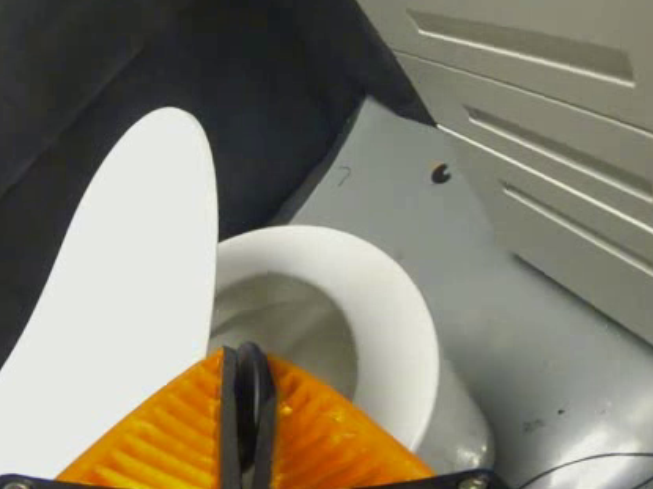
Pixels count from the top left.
Measured from the camera, the closer of point x=436, y=302 and point x=419, y=224 is point x=436, y=302.
Measured from the camera, the closer of point x=546, y=257 and point x=255, y=159 is point x=546, y=257.
Measured from the camera, the closer of point x=181, y=98 and point x=560, y=32 is point x=560, y=32.
The camera is separated from point x=129, y=3 by 33.8 inches.
